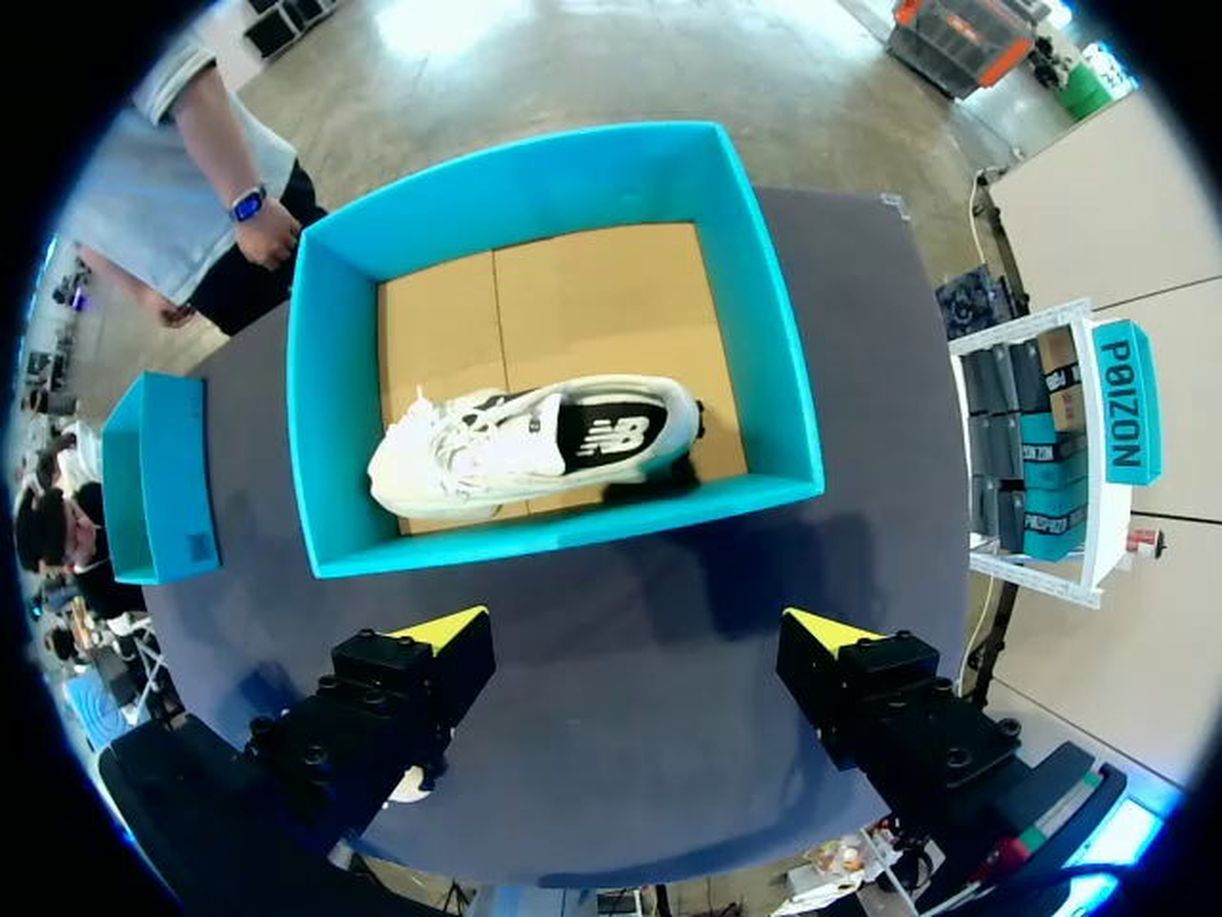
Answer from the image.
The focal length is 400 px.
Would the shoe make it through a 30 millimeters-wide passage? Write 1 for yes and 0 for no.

0

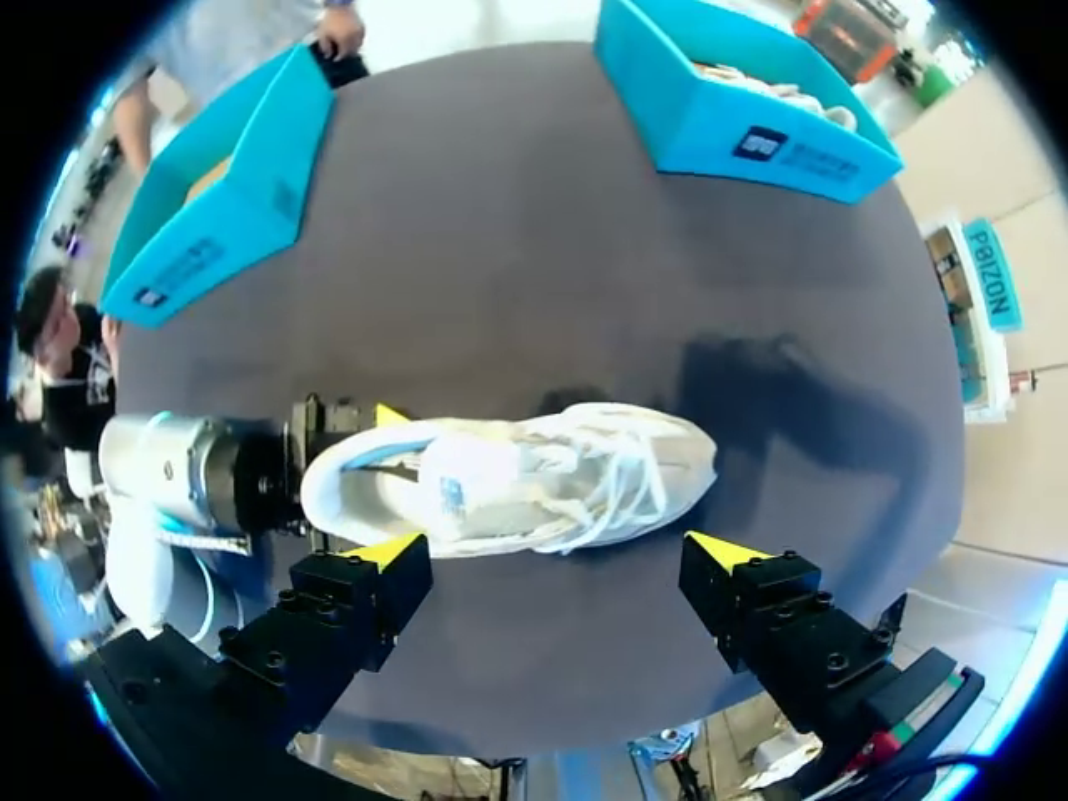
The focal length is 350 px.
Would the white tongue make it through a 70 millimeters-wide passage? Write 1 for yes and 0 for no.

0

